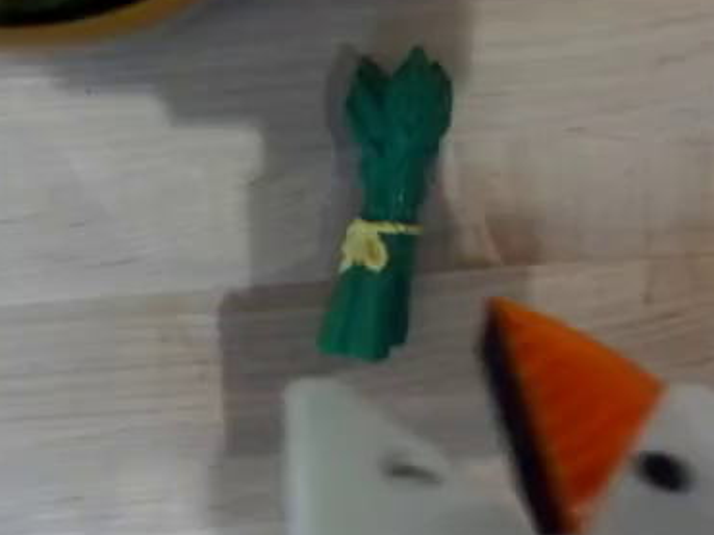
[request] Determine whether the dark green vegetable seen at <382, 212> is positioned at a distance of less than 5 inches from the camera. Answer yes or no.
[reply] No
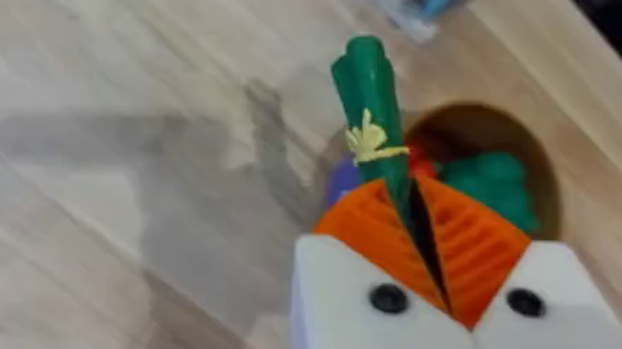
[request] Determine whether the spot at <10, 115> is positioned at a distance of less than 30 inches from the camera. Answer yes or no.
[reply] Yes
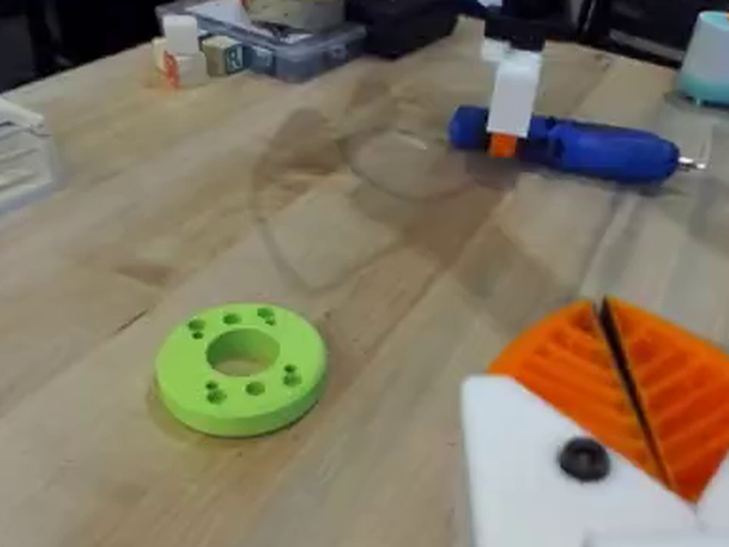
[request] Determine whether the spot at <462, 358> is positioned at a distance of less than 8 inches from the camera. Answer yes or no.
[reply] No
